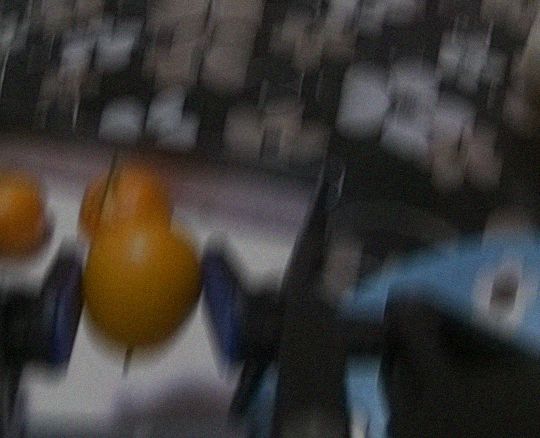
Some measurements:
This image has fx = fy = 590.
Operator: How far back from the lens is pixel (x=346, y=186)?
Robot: 28.5 centimeters
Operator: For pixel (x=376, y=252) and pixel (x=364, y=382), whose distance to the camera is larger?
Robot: pixel (x=376, y=252)
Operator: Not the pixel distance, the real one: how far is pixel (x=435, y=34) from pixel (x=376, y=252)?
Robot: 18.5 centimeters
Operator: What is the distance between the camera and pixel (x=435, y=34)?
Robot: 37.2 centimeters
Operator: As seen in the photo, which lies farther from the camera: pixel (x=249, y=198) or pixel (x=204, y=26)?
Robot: pixel (x=204, y=26)
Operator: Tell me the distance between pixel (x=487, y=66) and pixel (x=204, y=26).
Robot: 19.1 centimeters
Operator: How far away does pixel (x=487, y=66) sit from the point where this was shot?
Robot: 34.5 centimeters
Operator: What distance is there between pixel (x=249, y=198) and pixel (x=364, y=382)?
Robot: 9.7 centimeters
